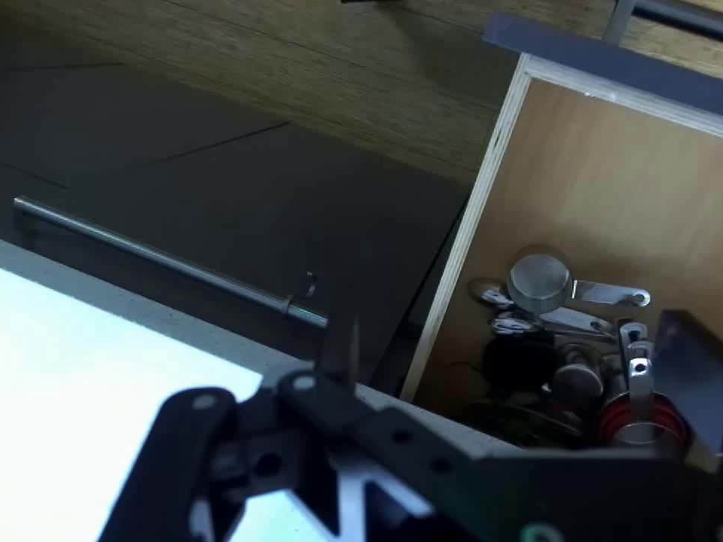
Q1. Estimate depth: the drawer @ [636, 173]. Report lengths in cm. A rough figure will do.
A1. Depth: 43cm.

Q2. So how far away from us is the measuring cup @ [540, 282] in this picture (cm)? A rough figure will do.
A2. 47cm or so.

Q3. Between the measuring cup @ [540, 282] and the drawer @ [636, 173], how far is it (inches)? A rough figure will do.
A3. About 5in apart.

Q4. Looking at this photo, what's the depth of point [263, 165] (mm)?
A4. Maybe 892mm.

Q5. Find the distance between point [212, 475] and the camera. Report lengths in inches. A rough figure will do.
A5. Maybe 4in.

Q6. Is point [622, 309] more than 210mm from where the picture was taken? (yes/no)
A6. Yes.

